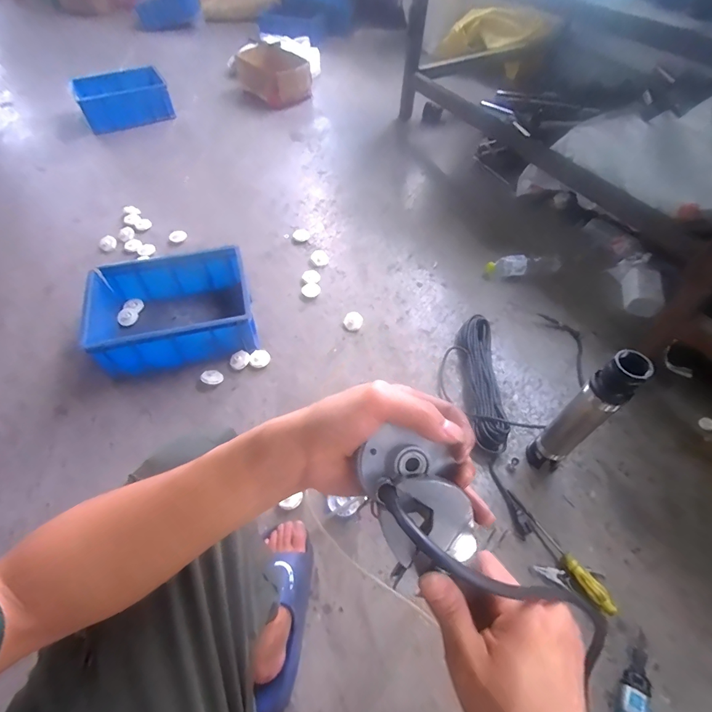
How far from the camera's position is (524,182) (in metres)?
1.65

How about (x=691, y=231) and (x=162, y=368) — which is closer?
(x=162, y=368)

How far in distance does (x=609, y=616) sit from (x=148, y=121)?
2616mm

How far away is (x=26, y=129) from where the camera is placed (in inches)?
74.66

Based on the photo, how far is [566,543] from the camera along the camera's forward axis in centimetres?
80.9

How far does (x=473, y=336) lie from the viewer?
3.594 feet

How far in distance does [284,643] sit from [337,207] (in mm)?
1435

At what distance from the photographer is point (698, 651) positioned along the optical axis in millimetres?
700

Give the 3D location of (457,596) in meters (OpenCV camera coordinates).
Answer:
(0.062, 0.146, 0.237)

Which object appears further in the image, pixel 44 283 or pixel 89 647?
pixel 44 283

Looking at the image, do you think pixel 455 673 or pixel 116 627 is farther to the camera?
pixel 116 627

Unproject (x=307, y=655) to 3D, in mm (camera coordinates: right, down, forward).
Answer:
(-87, 542, 703)

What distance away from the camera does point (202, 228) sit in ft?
4.83

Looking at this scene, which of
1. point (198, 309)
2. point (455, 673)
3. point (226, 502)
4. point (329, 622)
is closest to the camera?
point (455, 673)

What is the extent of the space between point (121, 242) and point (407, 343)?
1093 mm

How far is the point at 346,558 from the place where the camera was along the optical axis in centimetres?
78.5

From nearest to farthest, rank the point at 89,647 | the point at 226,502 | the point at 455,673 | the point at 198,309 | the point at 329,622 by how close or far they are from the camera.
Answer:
the point at 455,673, the point at 226,502, the point at 89,647, the point at 329,622, the point at 198,309

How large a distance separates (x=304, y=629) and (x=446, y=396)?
601 mm

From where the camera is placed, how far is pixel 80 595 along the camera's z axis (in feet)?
0.94

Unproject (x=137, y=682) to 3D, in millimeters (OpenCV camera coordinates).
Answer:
(-180, 267, 319)

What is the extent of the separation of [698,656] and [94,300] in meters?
1.61

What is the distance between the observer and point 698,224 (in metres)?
1.18
